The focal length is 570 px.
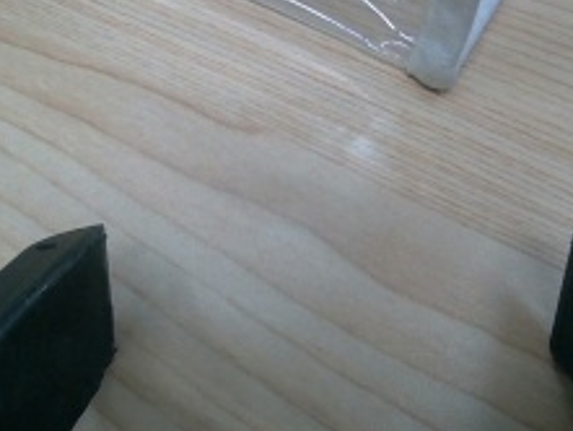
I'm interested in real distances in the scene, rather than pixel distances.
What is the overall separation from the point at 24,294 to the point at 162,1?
10.1cm

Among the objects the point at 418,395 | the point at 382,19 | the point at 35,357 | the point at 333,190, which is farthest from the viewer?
the point at 382,19

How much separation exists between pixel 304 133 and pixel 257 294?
1.52 inches

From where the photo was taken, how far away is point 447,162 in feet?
0.395

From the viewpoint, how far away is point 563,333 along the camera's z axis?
0.094m

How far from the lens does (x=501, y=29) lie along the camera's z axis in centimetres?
14.0

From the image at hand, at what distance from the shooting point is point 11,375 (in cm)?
6.1

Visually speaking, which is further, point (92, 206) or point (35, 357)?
point (92, 206)

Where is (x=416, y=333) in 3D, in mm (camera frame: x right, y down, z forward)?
(23, 21, 101)

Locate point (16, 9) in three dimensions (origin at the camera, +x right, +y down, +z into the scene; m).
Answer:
(-0.068, -0.052, 0.143)

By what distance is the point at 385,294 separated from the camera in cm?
10.5

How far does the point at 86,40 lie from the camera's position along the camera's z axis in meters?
0.138

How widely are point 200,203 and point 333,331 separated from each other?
37 mm

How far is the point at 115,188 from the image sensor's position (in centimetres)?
11.6

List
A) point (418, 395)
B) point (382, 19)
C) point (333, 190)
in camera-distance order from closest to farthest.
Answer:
point (418, 395) → point (333, 190) → point (382, 19)

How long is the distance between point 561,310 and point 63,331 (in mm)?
75

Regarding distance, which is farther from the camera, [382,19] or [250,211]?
[382,19]

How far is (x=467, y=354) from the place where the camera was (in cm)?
10.0

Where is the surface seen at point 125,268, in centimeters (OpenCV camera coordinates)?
(-3.1, 1.0, 10.8)

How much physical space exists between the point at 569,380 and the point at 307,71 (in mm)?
84

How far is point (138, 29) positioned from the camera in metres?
0.139

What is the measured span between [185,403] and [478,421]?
5.0 centimetres

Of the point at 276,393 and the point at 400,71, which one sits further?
the point at 400,71
